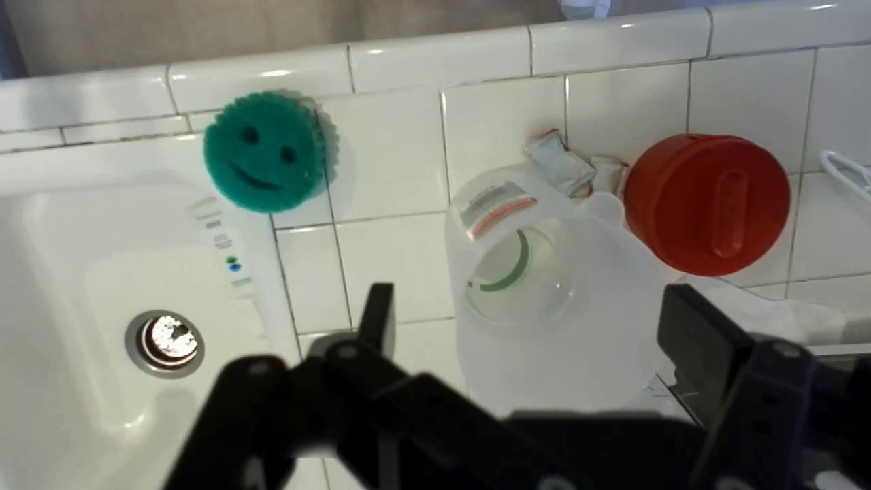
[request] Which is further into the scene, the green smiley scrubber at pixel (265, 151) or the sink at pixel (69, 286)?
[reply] The sink lies farther out.
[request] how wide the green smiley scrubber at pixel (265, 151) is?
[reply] I'd estimate 9.7 centimeters.
